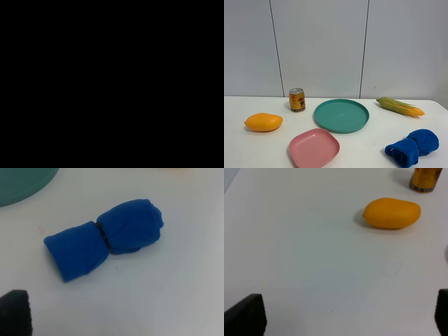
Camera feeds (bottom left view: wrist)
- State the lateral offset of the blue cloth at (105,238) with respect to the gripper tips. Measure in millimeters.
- 57 millimetres to the left
